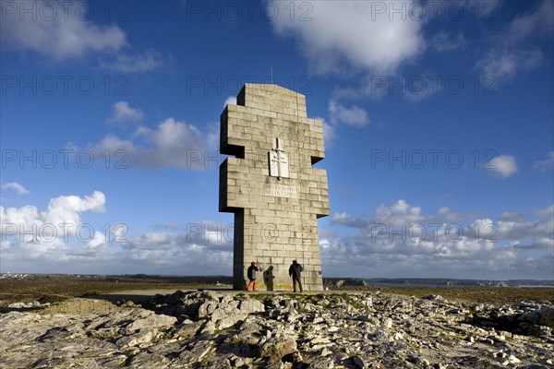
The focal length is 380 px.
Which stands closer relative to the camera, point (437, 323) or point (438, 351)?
point (438, 351)

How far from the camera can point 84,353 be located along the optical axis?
8.23 m

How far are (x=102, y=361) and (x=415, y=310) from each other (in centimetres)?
988

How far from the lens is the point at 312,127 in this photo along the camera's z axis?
18.8m

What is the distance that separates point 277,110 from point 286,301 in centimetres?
951

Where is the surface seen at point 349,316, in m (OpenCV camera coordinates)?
(2.14, 3.91, 11.25)

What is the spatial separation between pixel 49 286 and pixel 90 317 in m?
41.3

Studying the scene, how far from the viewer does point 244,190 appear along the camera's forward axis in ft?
53.8

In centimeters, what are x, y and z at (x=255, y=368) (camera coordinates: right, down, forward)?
(-43, 364, 752)

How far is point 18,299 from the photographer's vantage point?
22.8 metres

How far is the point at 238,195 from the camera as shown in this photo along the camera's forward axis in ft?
53.3

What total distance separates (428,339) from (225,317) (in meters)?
5.31

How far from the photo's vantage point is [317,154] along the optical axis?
728 inches

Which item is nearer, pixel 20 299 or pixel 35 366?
pixel 35 366

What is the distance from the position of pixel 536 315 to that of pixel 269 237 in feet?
32.5

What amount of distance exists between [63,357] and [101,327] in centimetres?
205

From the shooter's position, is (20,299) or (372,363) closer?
(372,363)

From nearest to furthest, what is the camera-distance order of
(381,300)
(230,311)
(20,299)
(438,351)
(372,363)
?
(372,363) < (438,351) < (230,311) < (381,300) < (20,299)

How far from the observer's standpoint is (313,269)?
16984 mm

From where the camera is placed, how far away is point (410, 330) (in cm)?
1041

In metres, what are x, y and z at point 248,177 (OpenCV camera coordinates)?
(-1.23, -0.30, 16.62)

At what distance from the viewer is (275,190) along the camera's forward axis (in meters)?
17.0

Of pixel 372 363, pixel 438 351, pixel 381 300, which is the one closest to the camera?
pixel 372 363
